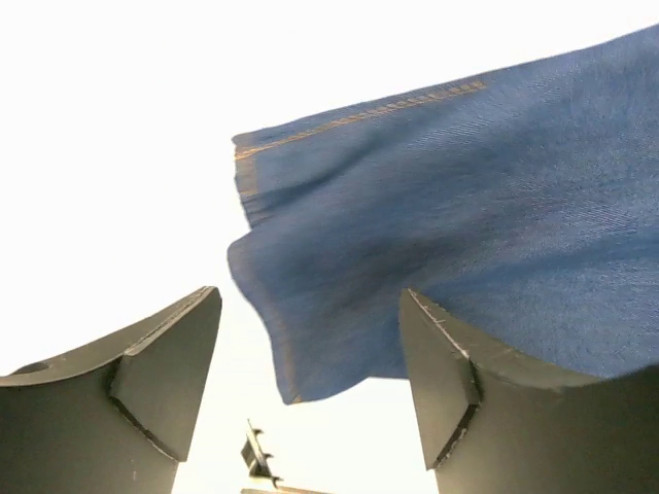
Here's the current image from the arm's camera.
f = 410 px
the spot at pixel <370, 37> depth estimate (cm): 17.4
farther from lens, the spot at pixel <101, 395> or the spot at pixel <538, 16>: spot at pixel <538, 16>
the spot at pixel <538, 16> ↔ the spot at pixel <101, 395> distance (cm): 18.6
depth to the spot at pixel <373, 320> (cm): 22.5
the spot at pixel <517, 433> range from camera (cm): 5.9
